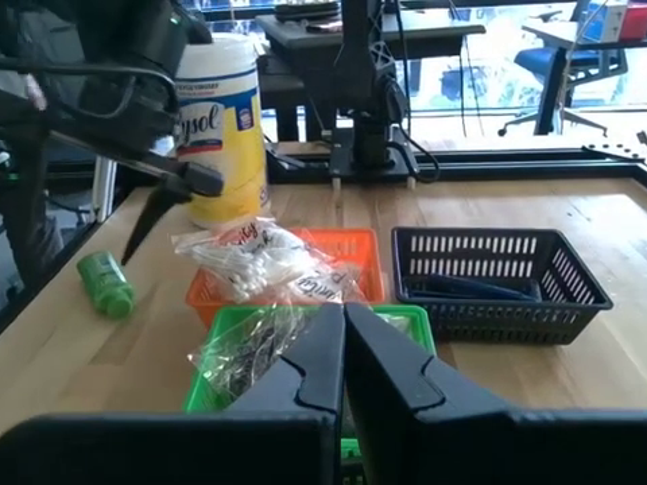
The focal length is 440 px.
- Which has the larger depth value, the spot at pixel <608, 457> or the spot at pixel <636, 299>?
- the spot at pixel <636, 299>
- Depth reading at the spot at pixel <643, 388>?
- about 12.8 inches
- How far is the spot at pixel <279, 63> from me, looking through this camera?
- about 41.5 inches
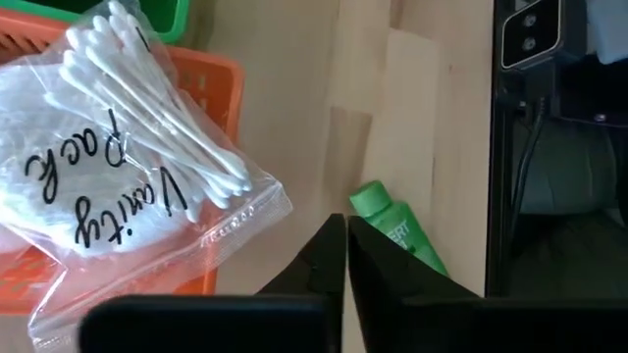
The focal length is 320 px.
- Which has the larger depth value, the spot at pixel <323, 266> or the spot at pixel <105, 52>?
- the spot at pixel <105, 52>
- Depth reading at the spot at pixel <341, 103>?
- about 9.0 inches
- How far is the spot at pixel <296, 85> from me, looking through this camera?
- about 8.6 inches
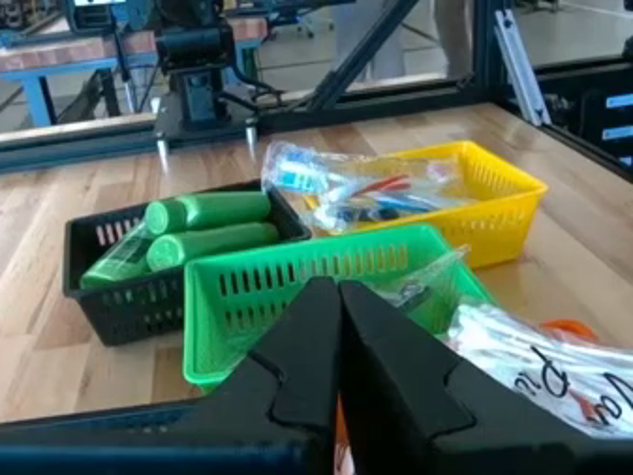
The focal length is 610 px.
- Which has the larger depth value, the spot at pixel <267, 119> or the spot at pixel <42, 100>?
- the spot at pixel <42, 100>
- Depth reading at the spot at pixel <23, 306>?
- about 17.4 inches
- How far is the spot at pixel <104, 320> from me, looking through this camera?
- about 14.7 inches
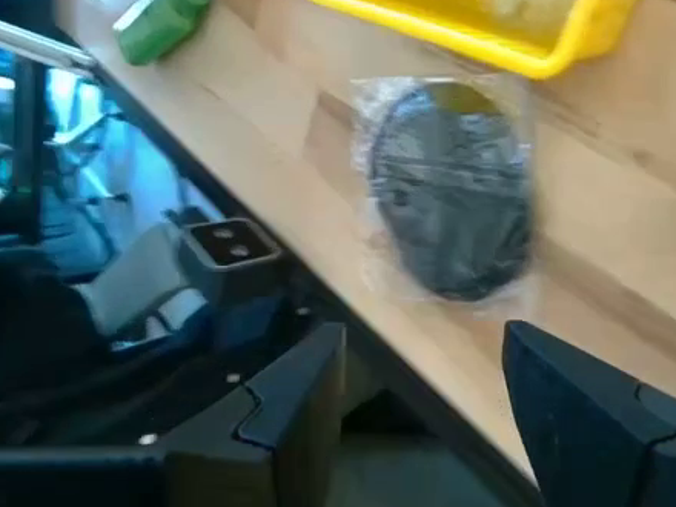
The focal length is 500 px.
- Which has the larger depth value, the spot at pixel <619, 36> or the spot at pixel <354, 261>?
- the spot at pixel <354, 261>
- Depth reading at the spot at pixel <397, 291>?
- about 9.9 inches
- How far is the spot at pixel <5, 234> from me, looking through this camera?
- about 25.3 inches
